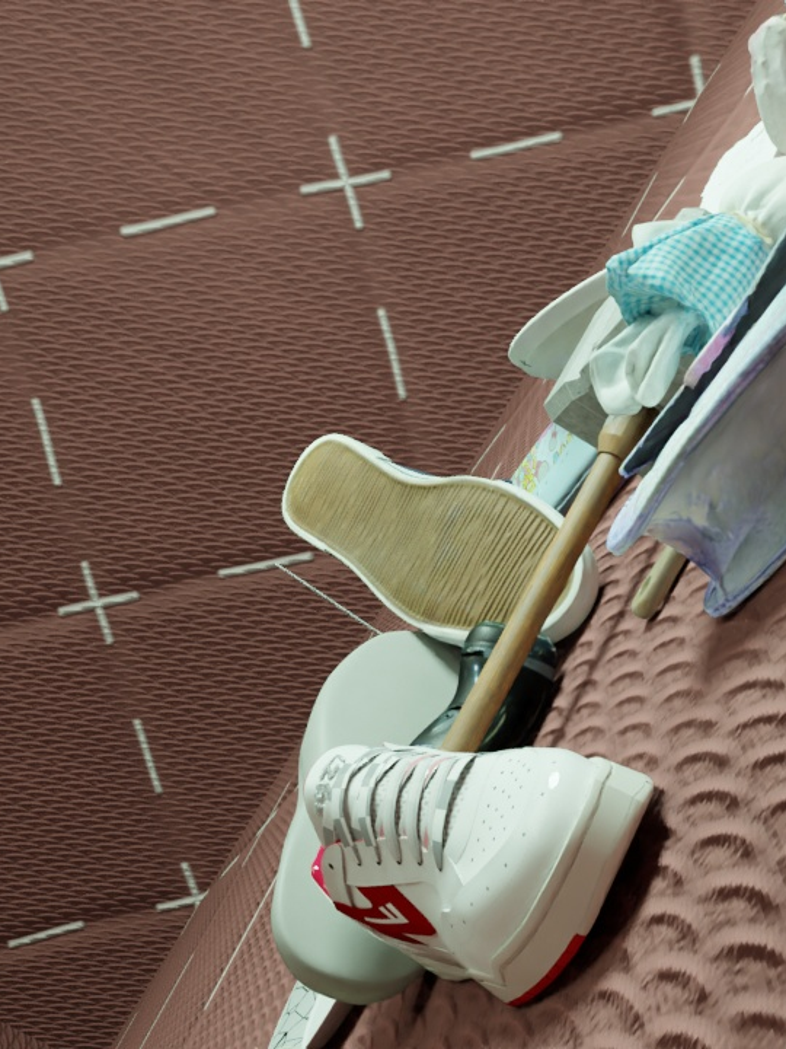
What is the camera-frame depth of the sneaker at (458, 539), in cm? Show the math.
Opposite edges: (280, 505), (595, 597)
Actual size across the line of sight ≈ 21.8 cm
Size in pixels = √((595 − 280)² + (597 − 505)²) = 328 px
Focal length ≈ 1340 px
Distance = focal length × actual size / size in pixels = 1340 × 21.8 / 328 = 89.1 cm
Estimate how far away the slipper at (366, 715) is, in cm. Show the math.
Opposite edges: (385, 632), (338, 1001)
Actual size across the line of sight ≈ 20.4 cm
Size in pixels = √((385 − 338)² + (1001 − 632)²) = 372 px
Distance = focal length × actual size / size in pixels = 1340 × 20.4 / 372 = 73.5 cm
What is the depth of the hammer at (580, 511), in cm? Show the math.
Opposite edges: (680, 322), (460, 752)
Actual size across the line of sight ≈ 25.3 cm
Size in pixels = √((680 − 460)² + (752 − 322)²) = 483 px
Distance = focal length × actual size / size in pixels = 1340 × 25.3 / 483 = 70.2 cm
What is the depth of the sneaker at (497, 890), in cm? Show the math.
Opposite edges: (300, 796), (653, 796)
Actual size across the line of sight ≈ 14.2 cm
Size in pixels = 653 − 300 = 353 px
Distance = focal length × actual size / size in pixels = 1340 × 14.2 / 353 = 53.9 cm
